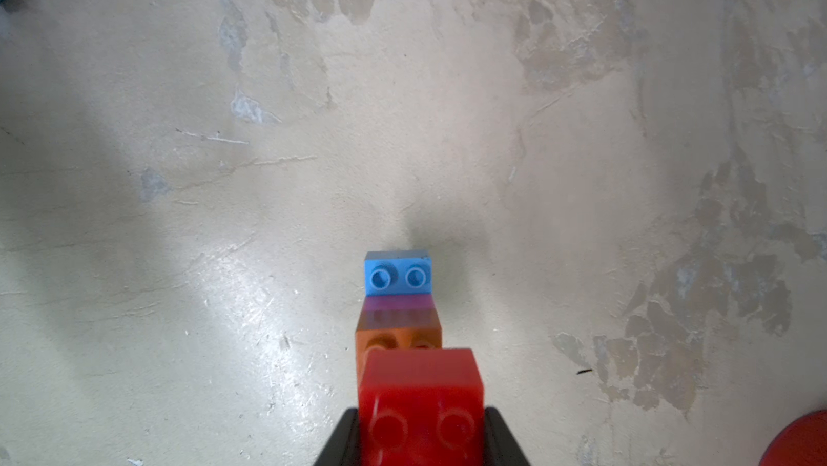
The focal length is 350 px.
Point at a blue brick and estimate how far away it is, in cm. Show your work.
Position in the image: (395, 272)
Edges: (364, 273), (431, 271)
Span in pixels = √((431 - 364)² + (273 - 271)²) = 67 px
Physical span ≈ 3.1 cm
Distance from the camera = focal length · physical span / span in pixels = 350 · 3.1 / 67 = 16.2 cm
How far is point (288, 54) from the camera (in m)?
0.200
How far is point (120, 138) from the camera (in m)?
0.198
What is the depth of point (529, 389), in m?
0.240
